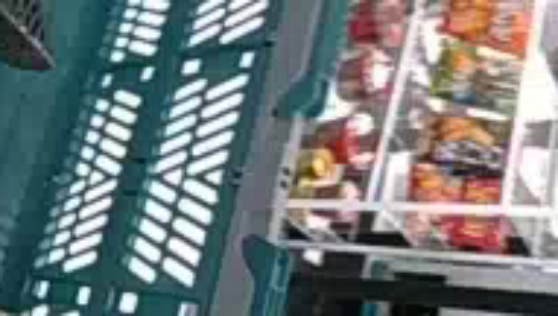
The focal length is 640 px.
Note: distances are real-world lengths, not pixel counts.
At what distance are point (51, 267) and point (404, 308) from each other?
1.980 metres

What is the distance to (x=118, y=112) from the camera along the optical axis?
1.623 ft

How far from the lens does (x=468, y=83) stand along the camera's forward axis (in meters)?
1.491

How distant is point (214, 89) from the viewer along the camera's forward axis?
1.444ft

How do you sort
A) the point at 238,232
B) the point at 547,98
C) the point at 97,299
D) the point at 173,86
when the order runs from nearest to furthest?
the point at 238,232 < the point at 97,299 < the point at 173,86 < the point at 547,98

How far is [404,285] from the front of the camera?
4.576 ft

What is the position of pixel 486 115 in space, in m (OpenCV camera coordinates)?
(0.490, -0.098, 1.494)

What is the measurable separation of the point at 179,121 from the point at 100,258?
110 millimetres

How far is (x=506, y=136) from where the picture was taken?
1416 mm

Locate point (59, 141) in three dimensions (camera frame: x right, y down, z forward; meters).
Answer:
(-0.174, -0.011, 0.519)

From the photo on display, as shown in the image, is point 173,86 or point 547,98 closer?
point 173,86

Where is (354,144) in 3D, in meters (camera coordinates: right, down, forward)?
(0.190, -0.029, 1.583)

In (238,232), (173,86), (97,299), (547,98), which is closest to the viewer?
(238,232)

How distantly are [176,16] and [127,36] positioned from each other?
56 mm

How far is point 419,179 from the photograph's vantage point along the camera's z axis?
4.579 ft

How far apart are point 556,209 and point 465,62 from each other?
0.572 metres

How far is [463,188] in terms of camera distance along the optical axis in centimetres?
139.5

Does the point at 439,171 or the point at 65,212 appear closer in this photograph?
the point at 65,212

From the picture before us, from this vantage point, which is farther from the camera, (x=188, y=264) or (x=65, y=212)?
(x=65, y=212)

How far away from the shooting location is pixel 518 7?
157.6 centimetres

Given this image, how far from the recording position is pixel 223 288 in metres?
0.364

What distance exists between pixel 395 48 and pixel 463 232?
0.580 meters

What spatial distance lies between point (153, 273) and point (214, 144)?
0.092 meters
